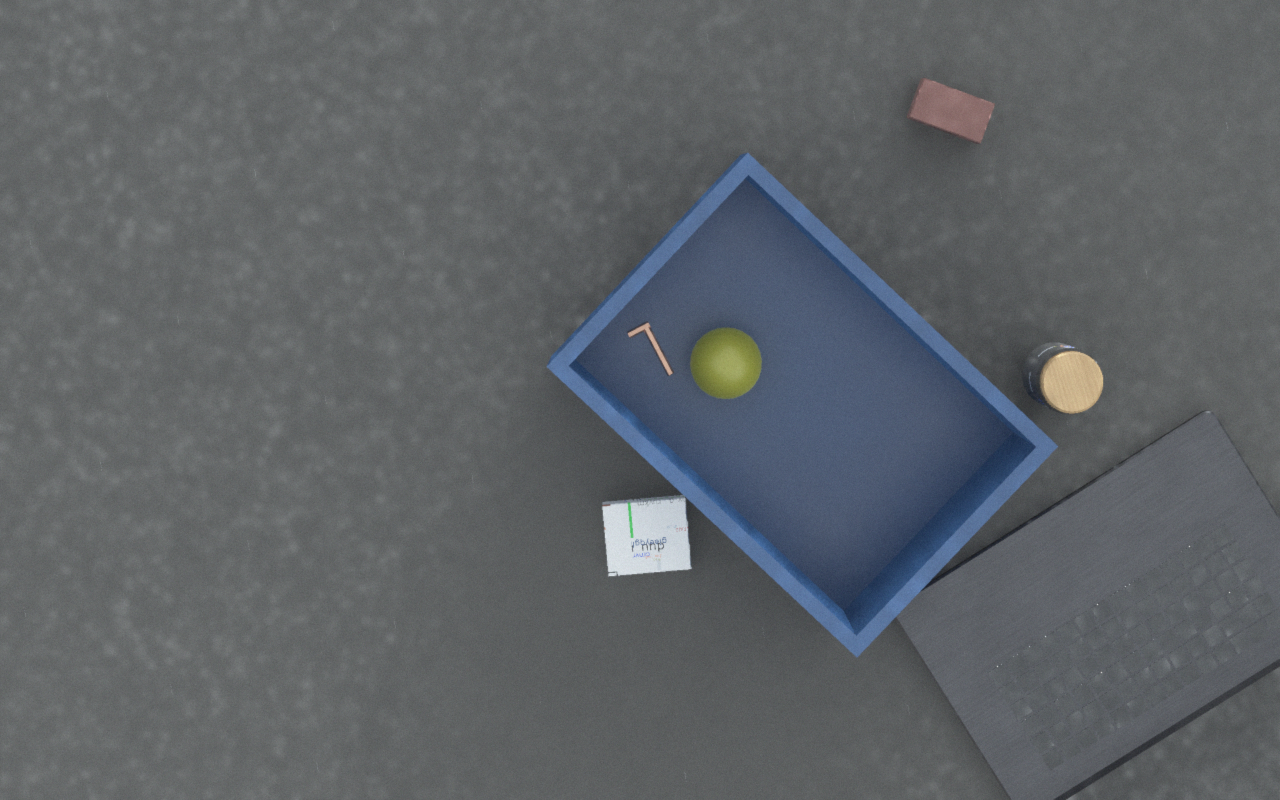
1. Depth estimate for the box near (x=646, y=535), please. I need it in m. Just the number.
2.94
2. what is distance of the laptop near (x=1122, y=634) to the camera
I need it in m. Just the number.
2.97
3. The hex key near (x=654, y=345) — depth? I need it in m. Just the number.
2.95
